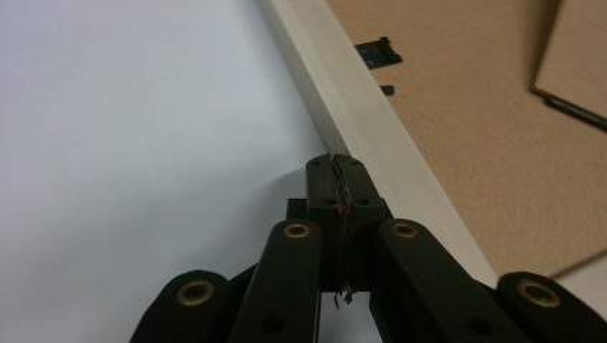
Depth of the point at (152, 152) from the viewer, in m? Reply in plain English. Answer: I'd say 0.129 metres.
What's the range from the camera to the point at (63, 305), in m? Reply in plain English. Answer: Approximately 0.101 metres.
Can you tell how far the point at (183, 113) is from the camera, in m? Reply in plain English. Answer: 0.139 metres, roughly.
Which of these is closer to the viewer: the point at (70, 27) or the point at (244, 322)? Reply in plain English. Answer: That would be the point at (244, 322).
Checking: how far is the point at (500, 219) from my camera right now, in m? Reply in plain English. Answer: Roughly 0.129 metres.
